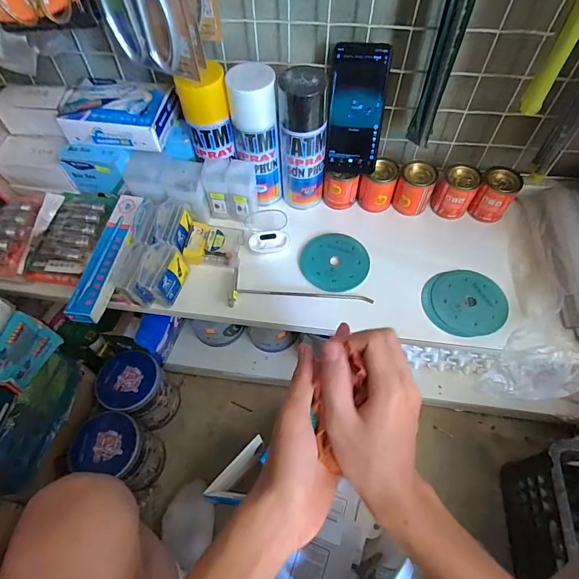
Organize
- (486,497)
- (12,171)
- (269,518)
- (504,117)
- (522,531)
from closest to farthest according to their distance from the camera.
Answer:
(269,518), (504,117), (12,171), (522,531), (486,497)

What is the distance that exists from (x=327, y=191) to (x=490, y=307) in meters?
0.296

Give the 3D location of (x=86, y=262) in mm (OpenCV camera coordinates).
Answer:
(-281, -38, 512)

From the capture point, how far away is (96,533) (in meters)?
0.273

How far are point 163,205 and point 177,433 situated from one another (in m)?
0.522

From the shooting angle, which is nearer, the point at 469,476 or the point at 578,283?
the point at 578,283

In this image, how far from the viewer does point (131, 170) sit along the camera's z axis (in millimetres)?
547

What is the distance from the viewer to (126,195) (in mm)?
560

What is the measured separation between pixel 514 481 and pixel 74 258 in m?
0.836

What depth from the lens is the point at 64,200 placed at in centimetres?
56.9

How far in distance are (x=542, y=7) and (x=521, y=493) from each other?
2.423 feet

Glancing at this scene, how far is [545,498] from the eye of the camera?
0.587 meters

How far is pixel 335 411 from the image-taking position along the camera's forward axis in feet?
0.904

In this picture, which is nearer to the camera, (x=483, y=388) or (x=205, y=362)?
(x=483, y=388)

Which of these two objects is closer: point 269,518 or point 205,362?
point 269,518

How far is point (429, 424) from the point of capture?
0.769m

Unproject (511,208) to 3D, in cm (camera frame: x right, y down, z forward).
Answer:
(35.7, -13.0, 59.3)

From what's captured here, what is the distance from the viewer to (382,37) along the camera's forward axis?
18.69 inches

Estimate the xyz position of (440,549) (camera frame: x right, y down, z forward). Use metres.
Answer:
(0.106, 0.182, 0.259)

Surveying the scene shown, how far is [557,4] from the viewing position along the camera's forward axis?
16.40 inches

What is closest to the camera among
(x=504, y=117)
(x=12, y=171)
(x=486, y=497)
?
(x=504, y=117)

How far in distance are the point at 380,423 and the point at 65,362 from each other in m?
0.557

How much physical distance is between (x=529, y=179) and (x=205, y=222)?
497 millimetres
